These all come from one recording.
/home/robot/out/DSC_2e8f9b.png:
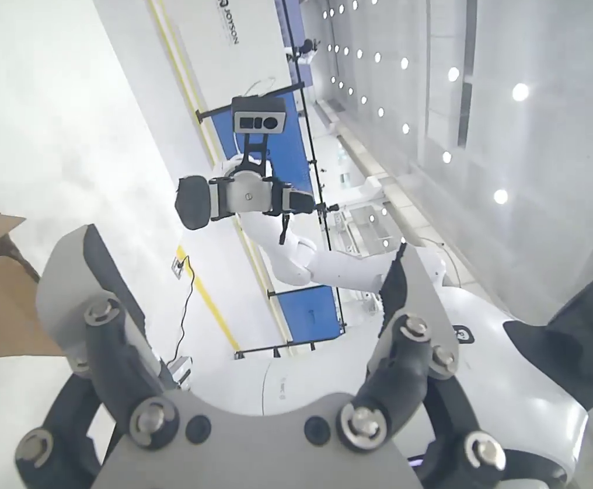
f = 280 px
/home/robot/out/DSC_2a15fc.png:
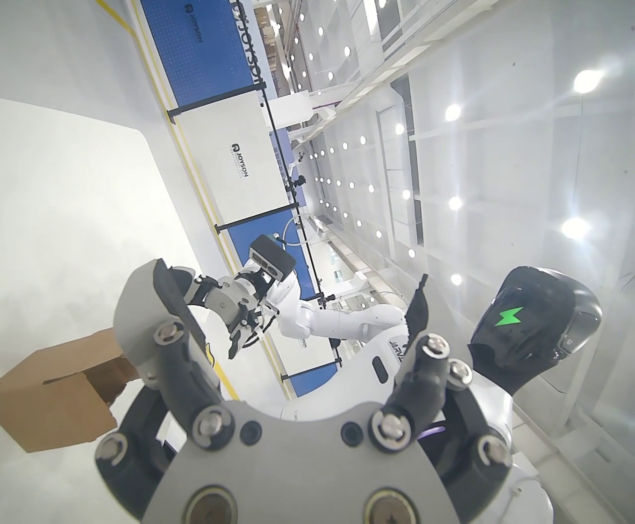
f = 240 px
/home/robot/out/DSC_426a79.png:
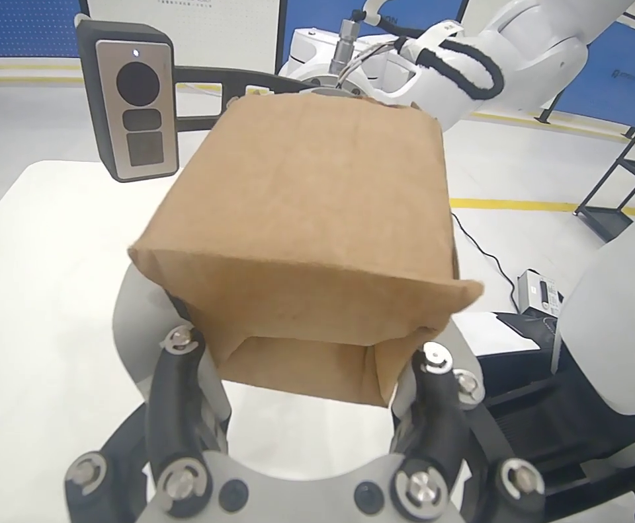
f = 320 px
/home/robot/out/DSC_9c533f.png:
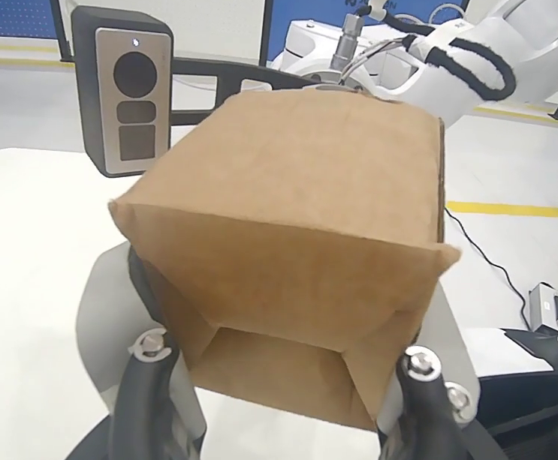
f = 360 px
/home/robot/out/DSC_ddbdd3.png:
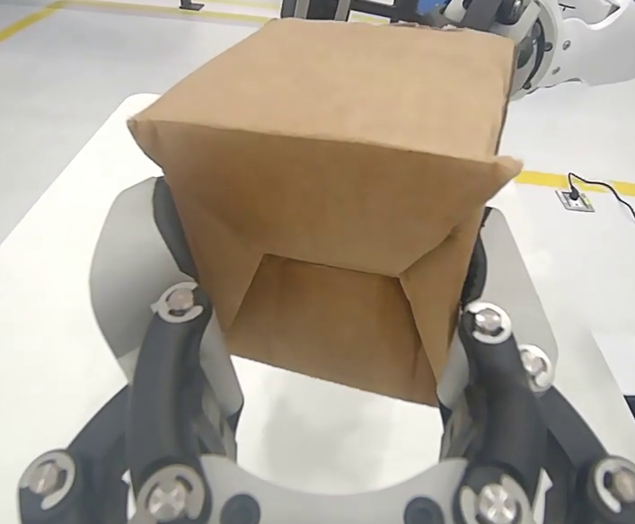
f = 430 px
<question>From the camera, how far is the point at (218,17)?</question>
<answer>~2.66 metres</answer>
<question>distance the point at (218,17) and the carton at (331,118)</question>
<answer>~3.08 metres</answer>
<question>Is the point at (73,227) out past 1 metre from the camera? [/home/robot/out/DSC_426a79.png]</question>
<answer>no</answer>
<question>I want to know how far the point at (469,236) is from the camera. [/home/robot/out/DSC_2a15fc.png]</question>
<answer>~4.54 metres</answer>
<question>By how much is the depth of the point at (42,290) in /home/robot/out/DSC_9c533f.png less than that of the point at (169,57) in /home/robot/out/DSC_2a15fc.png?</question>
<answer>2.08 metres</answer>
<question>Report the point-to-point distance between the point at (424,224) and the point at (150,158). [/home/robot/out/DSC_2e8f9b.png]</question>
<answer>~6.37 metres</answer>
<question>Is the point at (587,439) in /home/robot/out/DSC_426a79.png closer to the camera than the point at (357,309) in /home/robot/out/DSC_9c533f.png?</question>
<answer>no</answer>
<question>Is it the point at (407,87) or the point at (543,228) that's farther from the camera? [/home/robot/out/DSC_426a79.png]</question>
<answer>the point at (543,228)</answer>
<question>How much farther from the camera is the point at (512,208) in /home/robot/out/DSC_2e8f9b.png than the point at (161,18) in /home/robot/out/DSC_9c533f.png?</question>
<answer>2.04 metres</answer>
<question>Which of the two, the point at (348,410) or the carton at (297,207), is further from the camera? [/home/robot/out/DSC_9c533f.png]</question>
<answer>the point at (348,410)</answer>
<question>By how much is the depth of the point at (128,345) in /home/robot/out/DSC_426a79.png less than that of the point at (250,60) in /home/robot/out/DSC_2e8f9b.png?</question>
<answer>2.49 metres</answer>
